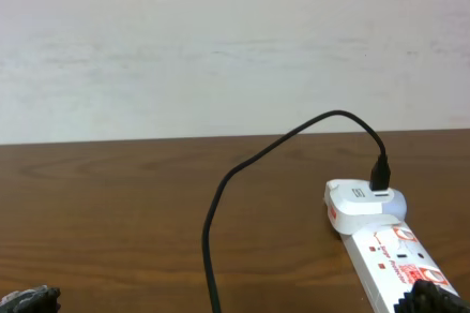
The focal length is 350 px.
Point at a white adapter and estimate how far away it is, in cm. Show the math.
Position in the image: (392, 261)
Endpoints: (355, 268), (416, 238)
Size in pixels = √((416 - 355)² + (268 - 238)²) = 68 px
Actual size ≈ 6.3 cm
Depth = focal length · actual size / size in pixels = 350 · 6.3 / 68 = 32.4 cm
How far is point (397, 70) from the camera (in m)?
0.55
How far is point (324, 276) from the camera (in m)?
0.32
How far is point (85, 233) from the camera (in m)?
0.40
